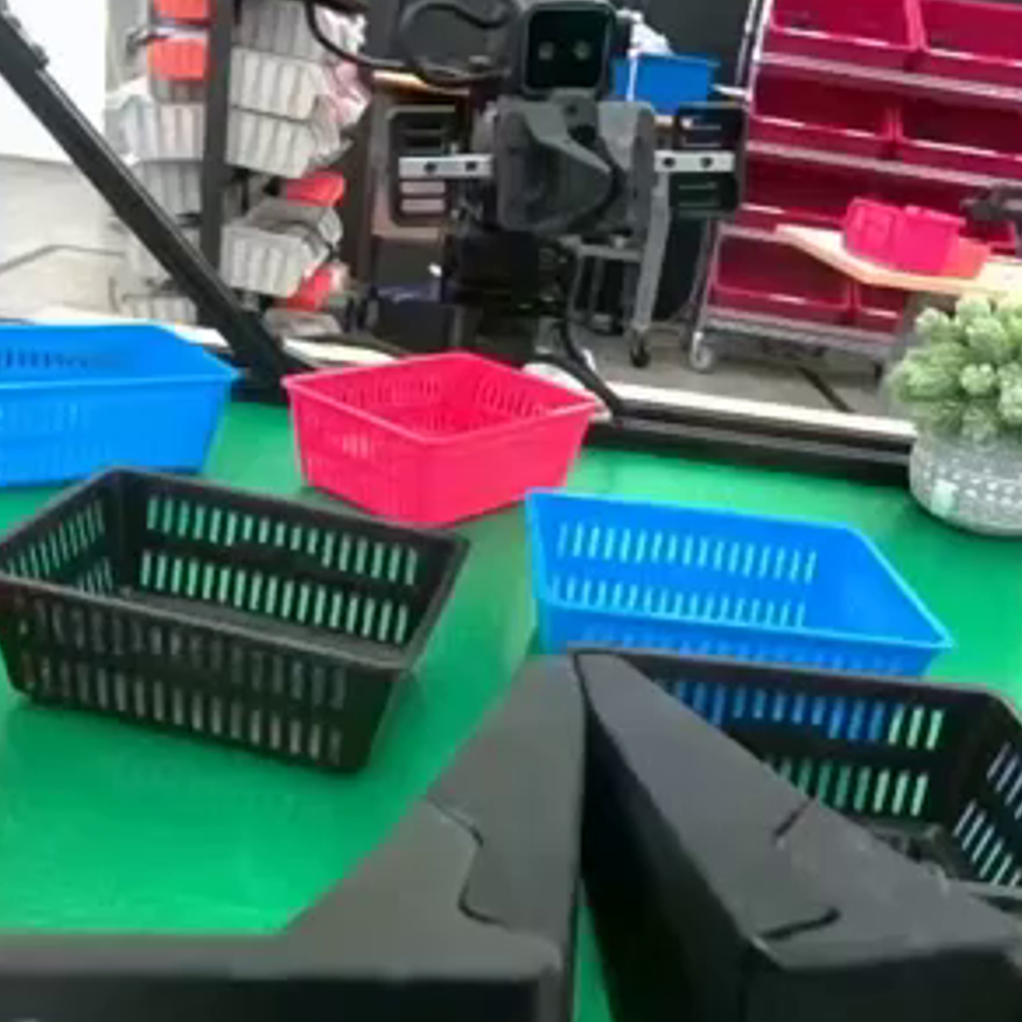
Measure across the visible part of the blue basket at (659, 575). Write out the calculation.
True size ≈ 15.3 cm
Opposite edges: (535, 570), (919, 598)
Size in the image = √((919 - 535)² + (598 - 570)²) = 385 px
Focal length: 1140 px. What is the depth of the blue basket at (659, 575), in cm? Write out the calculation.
Depth = focal length · true size / size in the image = 1140 · 15.3 / 385 = 45.3 cm
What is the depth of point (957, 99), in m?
4.14
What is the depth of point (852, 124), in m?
4.21
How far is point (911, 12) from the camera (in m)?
4.09
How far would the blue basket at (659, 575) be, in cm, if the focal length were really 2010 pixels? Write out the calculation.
Depth = focal length · true size / size in the image = 2010 · 15.3 / 385 = 79.9 cm
